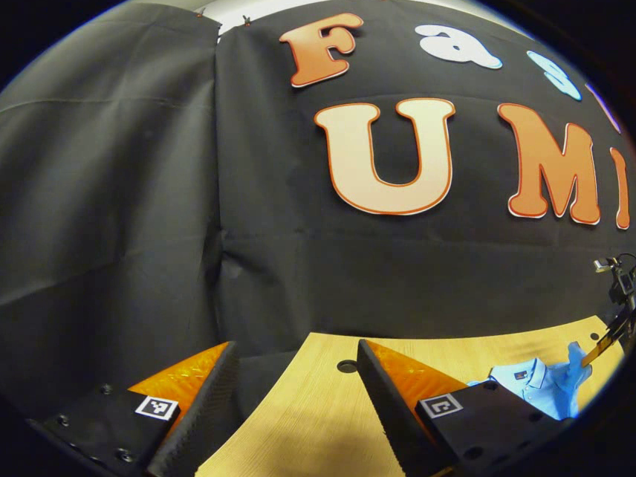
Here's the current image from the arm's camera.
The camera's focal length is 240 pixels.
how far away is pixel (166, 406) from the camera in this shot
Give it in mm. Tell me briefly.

53 mm or so.

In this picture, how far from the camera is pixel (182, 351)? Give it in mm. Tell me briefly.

Depth: 415 mm.

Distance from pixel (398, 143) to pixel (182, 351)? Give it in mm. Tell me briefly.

About 734 mm apart.

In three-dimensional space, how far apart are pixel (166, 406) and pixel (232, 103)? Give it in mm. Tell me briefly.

728 mm

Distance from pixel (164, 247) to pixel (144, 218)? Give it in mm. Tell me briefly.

It comes to 82 mm.

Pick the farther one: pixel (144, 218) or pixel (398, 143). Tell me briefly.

The more distant is pixel (398, 143).

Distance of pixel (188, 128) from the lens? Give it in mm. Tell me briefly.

473 mm from the camera.

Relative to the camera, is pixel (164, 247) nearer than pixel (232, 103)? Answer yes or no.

Yes

